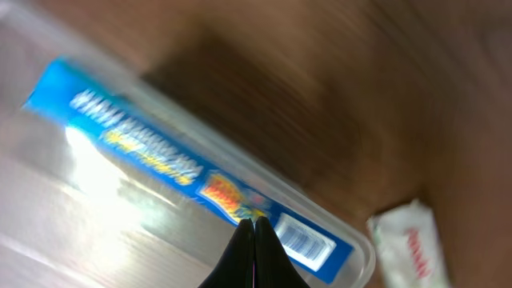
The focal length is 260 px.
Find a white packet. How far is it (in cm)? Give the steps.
Location: (402, 228)
Opposite edges: (379, 260), (439, 241)
Apparent size = √((439 - 379)² + (260 - 241)²) = 63 px
Actual size ≈ 5.5 cm
Distance = focal length × actual size / apparent size = 260 × 5.5 / 63 = 22.7 cm
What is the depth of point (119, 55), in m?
0.21
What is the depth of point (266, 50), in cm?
21.7
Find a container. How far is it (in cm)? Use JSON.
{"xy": [78, 199], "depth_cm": 22.2}
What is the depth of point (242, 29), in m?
0.21
